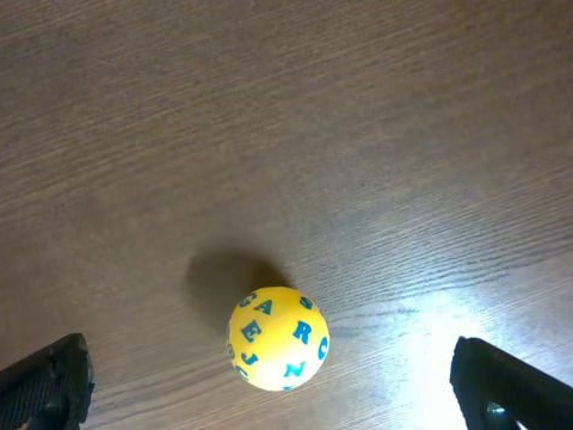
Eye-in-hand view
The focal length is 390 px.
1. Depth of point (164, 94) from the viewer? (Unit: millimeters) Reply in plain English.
From the lens, point (164, 94) is about 255 millimetres away.
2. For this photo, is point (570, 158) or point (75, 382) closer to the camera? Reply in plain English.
When point (570, 158) and point (75, 382) are compared by distance to the camera, the closer is point (75, 382).
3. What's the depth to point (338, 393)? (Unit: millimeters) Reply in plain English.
Judging by eye, point (338, 393) is 306 millimetres from the camera.
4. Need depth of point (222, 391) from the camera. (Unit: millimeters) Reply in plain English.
The range from the camera to point (222, 391) is 293 millimetres.
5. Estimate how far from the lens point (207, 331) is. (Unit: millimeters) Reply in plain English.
The scene depth at point (207, 331) is 284 millimetres.
